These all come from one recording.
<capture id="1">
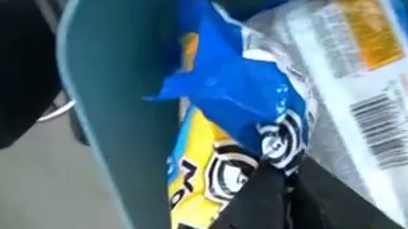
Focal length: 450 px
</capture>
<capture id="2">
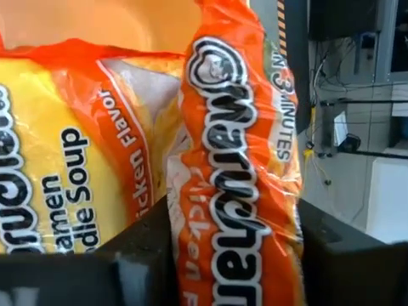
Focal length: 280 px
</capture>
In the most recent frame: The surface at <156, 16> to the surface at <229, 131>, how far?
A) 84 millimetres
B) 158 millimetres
B
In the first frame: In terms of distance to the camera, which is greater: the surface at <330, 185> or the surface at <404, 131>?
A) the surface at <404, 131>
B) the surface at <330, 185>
A
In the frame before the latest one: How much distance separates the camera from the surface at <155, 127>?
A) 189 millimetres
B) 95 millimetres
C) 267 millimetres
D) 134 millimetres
A
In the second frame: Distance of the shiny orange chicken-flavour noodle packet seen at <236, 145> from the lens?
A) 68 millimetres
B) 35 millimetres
A
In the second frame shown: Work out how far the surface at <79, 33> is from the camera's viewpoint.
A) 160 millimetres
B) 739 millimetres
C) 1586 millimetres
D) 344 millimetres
A
